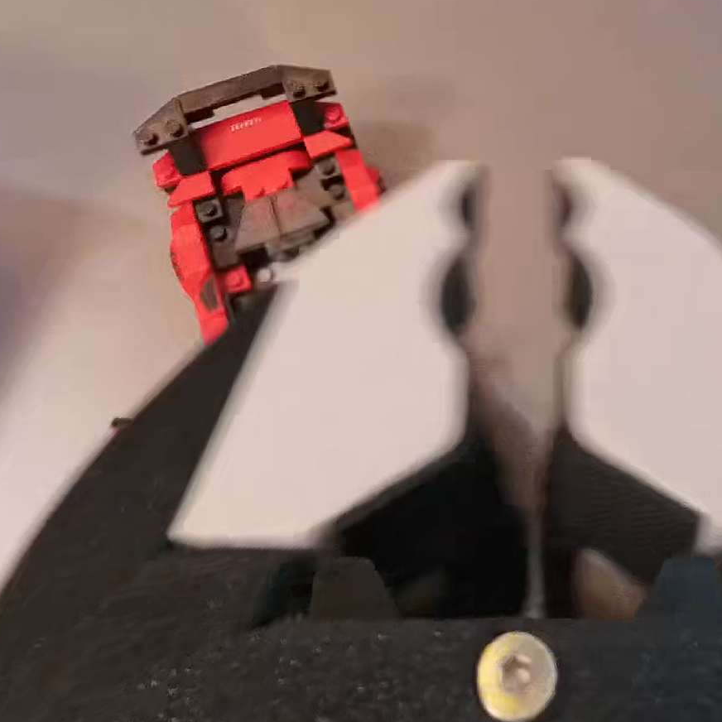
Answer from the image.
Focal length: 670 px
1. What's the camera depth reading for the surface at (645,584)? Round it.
Estimated at 8cm.
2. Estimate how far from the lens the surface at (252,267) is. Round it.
It's roughly 24cm from the lens.
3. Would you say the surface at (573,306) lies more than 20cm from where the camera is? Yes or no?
no
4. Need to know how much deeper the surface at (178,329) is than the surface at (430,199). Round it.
Around 15cm, I think.
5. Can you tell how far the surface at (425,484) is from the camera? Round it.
Roughly 7cm from the viewpoint.
